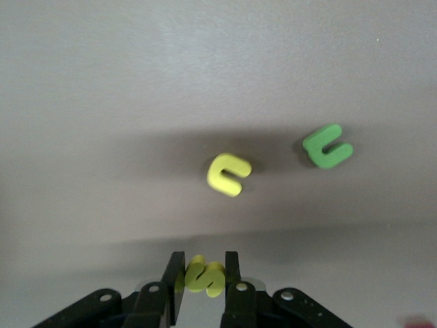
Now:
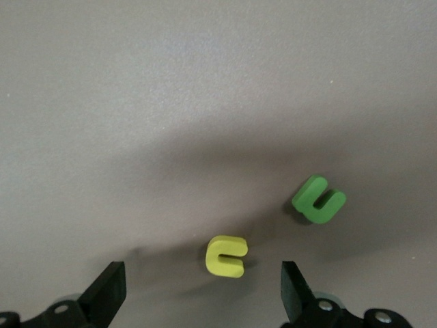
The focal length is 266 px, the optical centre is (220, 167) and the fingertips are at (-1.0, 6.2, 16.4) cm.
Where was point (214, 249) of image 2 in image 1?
[219, 163]
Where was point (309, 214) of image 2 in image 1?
[315, 156]
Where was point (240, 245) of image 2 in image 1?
[244, 167]
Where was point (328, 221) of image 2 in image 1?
[330, 167]
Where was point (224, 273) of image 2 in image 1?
[222, 187]
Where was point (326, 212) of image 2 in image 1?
[331, 159]
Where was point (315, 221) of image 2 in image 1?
[318, 164]
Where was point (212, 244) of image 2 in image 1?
[218, 158]
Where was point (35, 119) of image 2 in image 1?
out of view
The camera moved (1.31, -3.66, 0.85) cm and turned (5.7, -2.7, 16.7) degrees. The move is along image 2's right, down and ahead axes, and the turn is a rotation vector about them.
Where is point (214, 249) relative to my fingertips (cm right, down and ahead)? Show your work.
In image 1: (219, 163)
Lens distortion: small
With the camera's turn undone = (219, 163) rotated by (-5.7, 2.7, -16.7) degrees = (234, 188)
Shift in y = 188 - 249 = -61 px
Pixels from centre = 188 - 167 = 21 px
Depth = (focal length · move down - pixels from centre · move ahead) / shift = (266 · (-3.66) - 21 · 0.85) / (-61) = (-973.56 - 17.85) / (-61) = -991.41 / (-61) = 16.3 cm
Right of the camera = (x - centre x) · depth / focal length = (214 - 220) · 16.3 / 266 = -0.4 cm
Down from the camera = (y - centre y) · depth / focal length = (249 - 167) · 16.3 / 266 = 5.0 cm
From the fingertips = (right, down, depth) - fingertips = (-0.4, 5.0, 16.3) - (-1.0, 6.2, 16.4) = (0.6, -1.2, -0.1) cm
Would closing now pinch that exact spot? maybe
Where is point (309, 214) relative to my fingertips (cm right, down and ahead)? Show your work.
In image 1: (315, 156)
Lens distortion: small
With the camera's turn undone = (315, 156) rotated by (-5.7, 2.7, -16.7) degrees = (325, 153)
Shift in y = 153 - 214 = -61 px
Pixels from centre = 153 - 167 = -14 px
Depth = (focal length · move down - pixels from centre · move ahead) / shift = (266 · (-3.66) - (-14) · 0.85) / (-61) = (-973.56 - (-11.9)) / (-61) = -961.66 / (-61) = 15.8 cm
Right of the camera = (x - centre x) · depth / focal length = (309 - 220) · 15.8 / 266 = 5.3 cm
Down from the camera = (y - centre y) · depth / focal length = (214 - 167) · 15.8 / 266 = 2.8 cm
From the fingertips = (right, down, depth) - fingertips = (5.3, 2.8, 15.8) - (-1.0, 6.2, 16.4) = (6.3, -3.4, -0.6) cm
Would closing now pinch that exact spot? no
